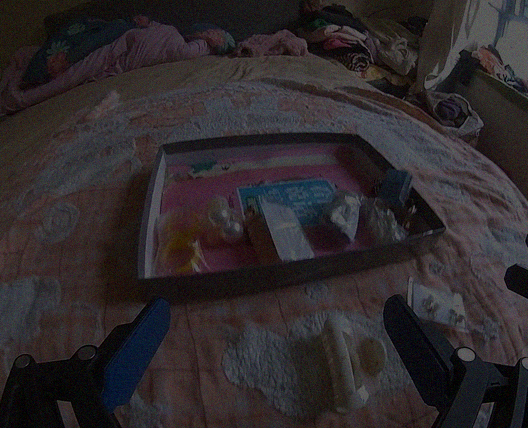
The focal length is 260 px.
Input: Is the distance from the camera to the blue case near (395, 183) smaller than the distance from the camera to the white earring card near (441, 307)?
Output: no
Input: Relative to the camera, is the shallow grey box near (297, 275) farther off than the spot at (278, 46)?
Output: no
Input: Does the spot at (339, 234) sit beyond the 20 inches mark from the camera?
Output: no
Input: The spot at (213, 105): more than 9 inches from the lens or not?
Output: yes
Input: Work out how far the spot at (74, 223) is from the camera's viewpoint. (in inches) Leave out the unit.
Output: 10.6
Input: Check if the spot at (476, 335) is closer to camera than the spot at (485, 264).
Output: yes
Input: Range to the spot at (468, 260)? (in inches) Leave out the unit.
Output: 9.7
